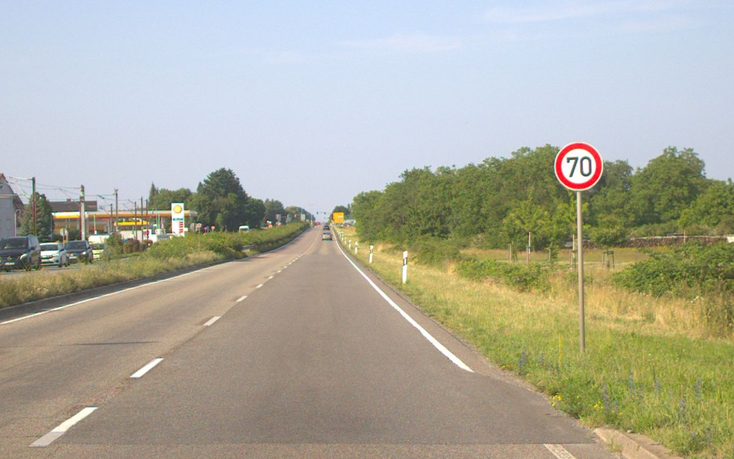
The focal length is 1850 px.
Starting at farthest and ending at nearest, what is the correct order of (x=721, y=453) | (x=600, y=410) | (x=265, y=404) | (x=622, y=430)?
(x=265, y=404)
(x=600, y=410)
(x=622, y=430)
(x=721, y=453)

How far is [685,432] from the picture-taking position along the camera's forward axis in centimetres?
1274

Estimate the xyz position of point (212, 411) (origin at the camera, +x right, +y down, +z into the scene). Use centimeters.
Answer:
(-134, 156, 1603)

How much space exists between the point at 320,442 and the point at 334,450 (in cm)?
47

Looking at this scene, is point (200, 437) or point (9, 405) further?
point (9, 405)

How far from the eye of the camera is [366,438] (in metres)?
13.8

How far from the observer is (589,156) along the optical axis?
75.1ft

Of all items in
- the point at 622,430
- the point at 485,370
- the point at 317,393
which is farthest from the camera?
the point at 485,370

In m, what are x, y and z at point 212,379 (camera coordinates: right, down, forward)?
(-1.66, 1.60, 19.91)

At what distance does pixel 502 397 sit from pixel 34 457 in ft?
20.1

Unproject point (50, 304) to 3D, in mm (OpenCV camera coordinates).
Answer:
(-6516, 1525, 38112)

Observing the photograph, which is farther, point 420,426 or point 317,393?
point 317,393

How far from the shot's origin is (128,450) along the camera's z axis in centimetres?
1311

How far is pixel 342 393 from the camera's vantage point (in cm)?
1801

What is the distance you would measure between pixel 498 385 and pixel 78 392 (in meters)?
4.30

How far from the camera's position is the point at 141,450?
13.0 meters

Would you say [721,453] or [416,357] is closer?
[721,453]

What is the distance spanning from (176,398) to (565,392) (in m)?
3.64

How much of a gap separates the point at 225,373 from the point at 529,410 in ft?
17.3

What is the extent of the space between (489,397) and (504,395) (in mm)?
259

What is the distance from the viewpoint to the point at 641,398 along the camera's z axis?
54.6 feet

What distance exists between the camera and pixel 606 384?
17533mm

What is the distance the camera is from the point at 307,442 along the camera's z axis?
1366 centimetres
